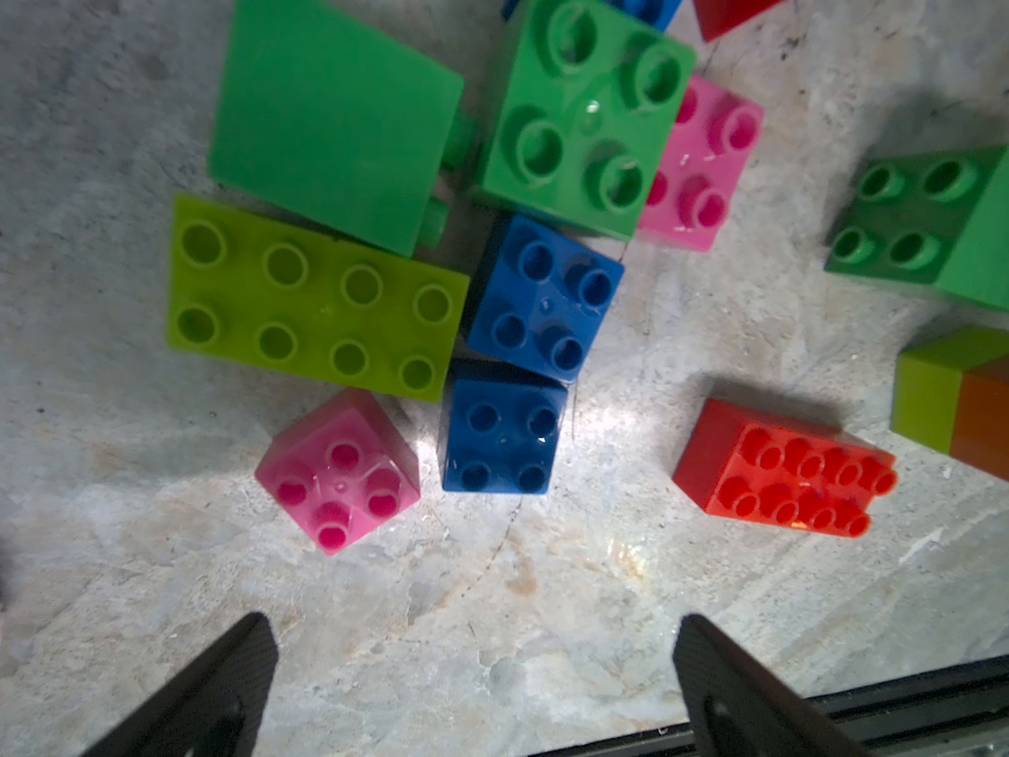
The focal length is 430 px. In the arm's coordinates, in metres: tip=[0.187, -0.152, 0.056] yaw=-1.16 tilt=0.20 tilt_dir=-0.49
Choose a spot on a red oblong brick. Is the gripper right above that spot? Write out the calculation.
Red oblong brick: pixel (783, 472)
Where the gripper would land: (450, 492)
Offset right in the picture ≈ 0.110 m
Offset up in the picture ≈ 0.007 m
Picture right, in the arm's axes = (cos(yaw), sin(yaw)) = (cos(-1.16), sin(-1.16)) = (0.399, -0.917)
Picture up, in the arm's axes = (-sin(yaw), cos(yaw)) = (0.917, 0.399)
Move = offset right × picture right + offset up × picture up = 0.110 × (0.399, -0.917) + 0.007 × (0.917, 0.399) = (0.050, -0.098) m
New position = tip + move = (0.187, -0.152) + (0.050, -0.098) = (0.237, -0.250) m
Distance to move = √(0.050² + (-0.098)²) = 0.110 m
Lined up (within 0.02 m)? 0.110 ≥ 0.02, so no
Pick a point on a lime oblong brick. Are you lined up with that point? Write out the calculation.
Lime oblong brick: pixel (316, 306)
Where the gripper would land: (450, 492)
Offset right in the picture ≈ -0.031 m
Offset up in the picture ≈ 0.064 m
Picture right, in the arm's axes = (cos(yaw), sin(yaw)) = (cos(-1.16), sin(-1.16)) = (0.399, -0.917)
Picture up, in the arm's axes = (-sin(yaw), cos(yaw)) = (0.917, 0.399)
Move = offset right × picture right + offset up × picture up = -0.031 × (0.399, -0.917) + 0.064 × (0.917, 0.399) = (0.046, 0.054) m
New position = tip + move = (0.187, -0.152) + (0.046, 0.054) = (0.233, -0.098) m
Distance to move = √(0.046² + 0.054²) = 0.071 m
Lined up (within 0.02 m)? 0.071 ≥ 0.02, so no
